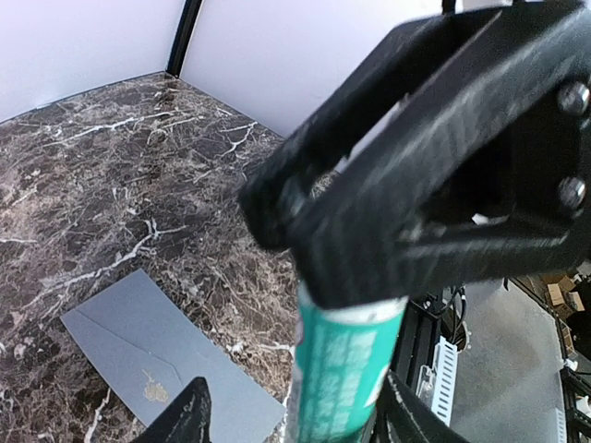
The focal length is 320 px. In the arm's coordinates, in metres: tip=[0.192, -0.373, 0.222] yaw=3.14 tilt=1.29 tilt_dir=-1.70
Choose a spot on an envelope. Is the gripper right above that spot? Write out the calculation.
Envelope: pixel (146, 350)
Going straight down, the gripper lands at: (295, 390)
Offset right in the image ≈ -0.063 m
Offset up in the image ≈ 0.085 m
Image right, in the arm's axes = (cos(yaw), sin(yaw)) = (cos(3.14), sin(3.14)) = (-1.000, 0.002)
Image up, in the arm's axes = (-sin(yaw), cos(yaw)) = (-0.002, -1.000)
Move = offset right × image right + offset up × image up = -0.063 × (-1.000, 0.002) + 0.085 × (-0.002, -1.000) = (0.063, -0.085) m
Goal = tip + move = (0.192, -0.373) + (0.063, -0.085) = (0.255, -0.458) m
Distance to move = √(0.063² + (-0.085)²) = 0.106 m
Lined up (within 0.02 m)? 0.106 ≥ 0.02, so no
